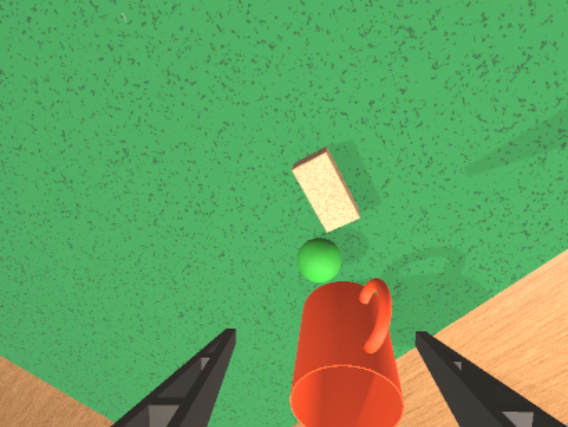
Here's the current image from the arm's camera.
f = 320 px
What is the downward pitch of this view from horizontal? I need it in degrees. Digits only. 65
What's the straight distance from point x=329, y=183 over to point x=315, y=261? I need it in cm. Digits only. 6.6
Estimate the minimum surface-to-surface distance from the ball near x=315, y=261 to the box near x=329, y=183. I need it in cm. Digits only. 1.0
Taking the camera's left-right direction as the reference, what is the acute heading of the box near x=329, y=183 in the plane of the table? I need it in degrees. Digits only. 60
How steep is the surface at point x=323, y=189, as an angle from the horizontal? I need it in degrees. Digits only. 0
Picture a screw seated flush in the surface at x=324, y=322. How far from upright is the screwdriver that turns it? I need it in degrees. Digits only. 90
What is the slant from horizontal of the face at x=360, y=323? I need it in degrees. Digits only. 90
